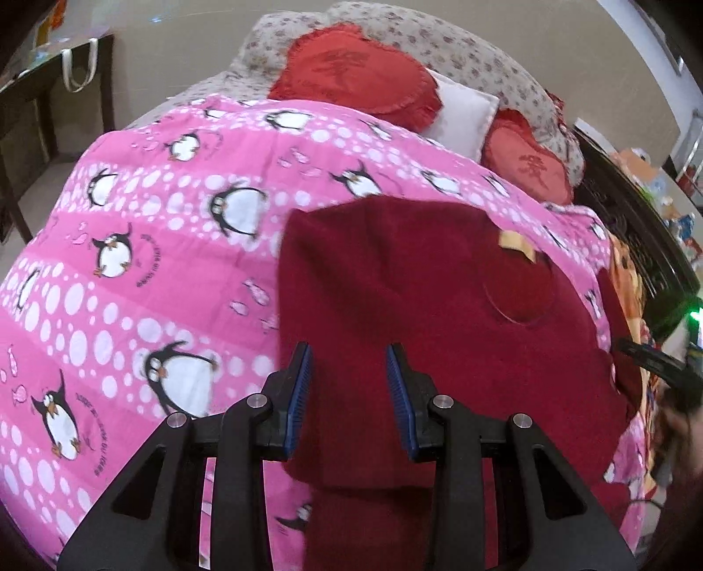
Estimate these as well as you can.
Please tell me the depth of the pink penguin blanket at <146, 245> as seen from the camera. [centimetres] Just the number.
16.9

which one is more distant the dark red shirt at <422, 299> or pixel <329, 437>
dark red shirt at <422, 299>

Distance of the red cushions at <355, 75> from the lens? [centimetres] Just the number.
47.9

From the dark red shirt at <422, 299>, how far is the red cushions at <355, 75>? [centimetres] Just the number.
56.8

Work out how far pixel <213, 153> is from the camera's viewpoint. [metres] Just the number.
0.212

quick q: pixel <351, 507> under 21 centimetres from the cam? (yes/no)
yes

